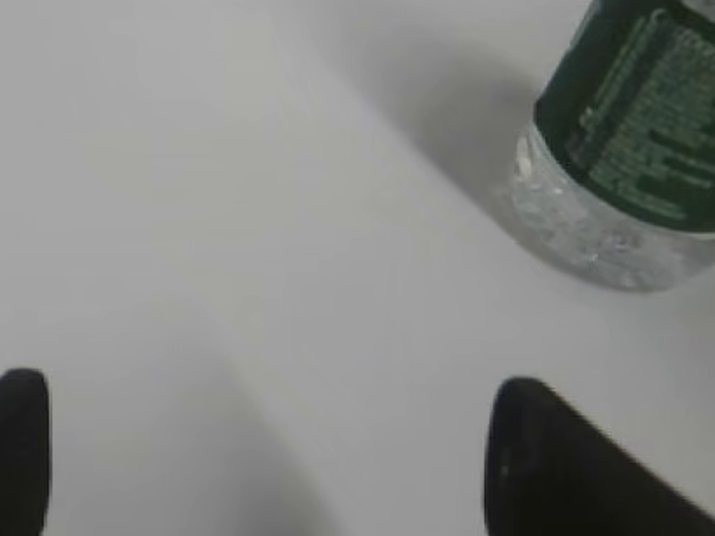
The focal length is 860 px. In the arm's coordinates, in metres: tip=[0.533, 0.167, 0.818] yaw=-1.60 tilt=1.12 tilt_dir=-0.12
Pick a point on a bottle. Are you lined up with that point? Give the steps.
Bottle: at (673, 102)
Going straight down, the gripper lands at: (246, 502)
Error right in the picture ≈ 0.069 m
Error up in the picture ≈ 0.063 m
Picture right, in the arm's axes = (cos(yaw), sin(yaw)) = (cos(-1.60), sin(-1.60)) = (-0.029, -1.000)
Picture up, in the arm's axes = (-sin(yaw), cos(yaw)) = (1.000, -0.029)
Move = error right * picture right + error up * picture up = 0.069 * (-0.029, -1.000) + 0.063 * (1.000, -0.029) = (0.061, -0.071) m
Target = tip + move = (0.533, 0.167) + (0.061, -0.071) = (0.594, 0.096) m
Distance to move = sqrt(0.061^2 + (-0.071)^2) = 0.094 m
Lined up (within 0.02 m)? 0.094 >= 0.02, so no
